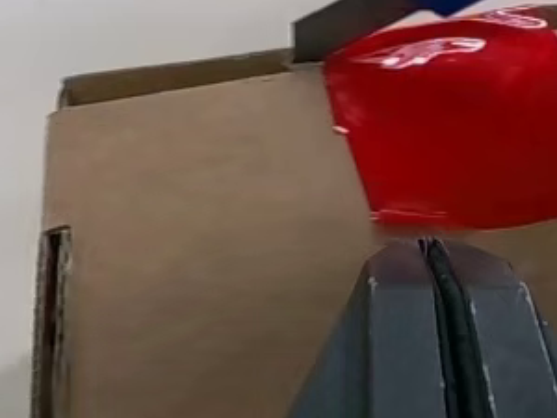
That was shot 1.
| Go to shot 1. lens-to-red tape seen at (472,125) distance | 12.3cm |
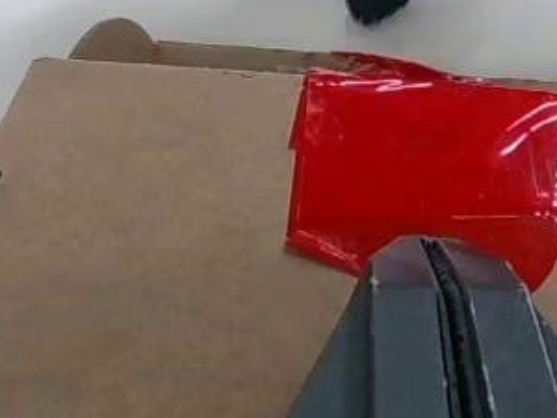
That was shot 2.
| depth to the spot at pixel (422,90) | 12.5cm |
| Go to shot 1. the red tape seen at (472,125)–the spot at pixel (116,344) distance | 6.7cm |
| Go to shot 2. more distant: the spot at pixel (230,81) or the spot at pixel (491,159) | The spot at pixel (230,81) |
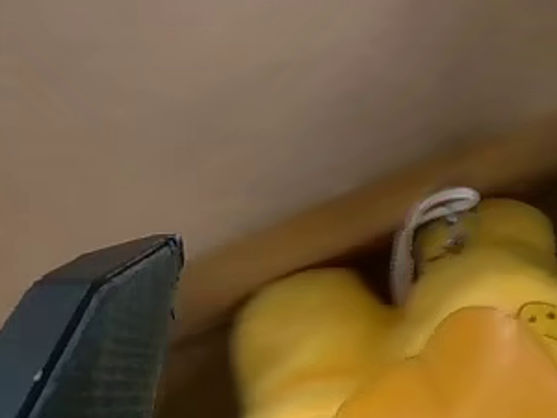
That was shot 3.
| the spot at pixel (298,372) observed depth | 18.0cm |
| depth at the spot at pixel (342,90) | 18.8cm |
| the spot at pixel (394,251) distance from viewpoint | 19.5cm |
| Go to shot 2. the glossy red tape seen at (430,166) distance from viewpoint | 11.6cm |
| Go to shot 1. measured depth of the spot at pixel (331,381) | 6.8cm |
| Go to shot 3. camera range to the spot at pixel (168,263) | 10.0cm |
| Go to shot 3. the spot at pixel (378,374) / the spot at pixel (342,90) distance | 7.2cm |
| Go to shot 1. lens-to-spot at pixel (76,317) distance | 10.7cm |
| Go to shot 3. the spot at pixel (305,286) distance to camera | 20.1cm |
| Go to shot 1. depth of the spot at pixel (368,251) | 11.4cm |
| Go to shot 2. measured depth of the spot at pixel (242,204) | 12.0cm |
